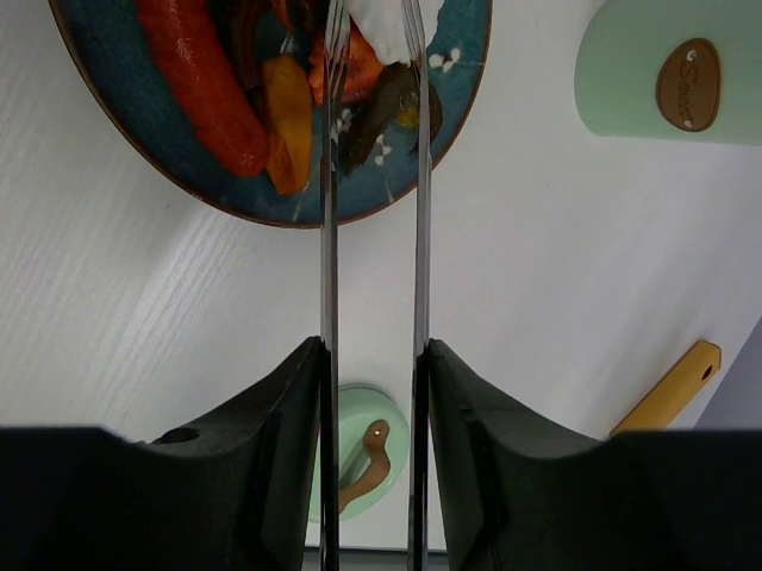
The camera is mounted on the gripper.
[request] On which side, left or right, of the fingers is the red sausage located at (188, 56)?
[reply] left
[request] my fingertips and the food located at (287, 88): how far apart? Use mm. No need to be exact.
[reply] 147
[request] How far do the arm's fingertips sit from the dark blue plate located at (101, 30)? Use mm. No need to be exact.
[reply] 167
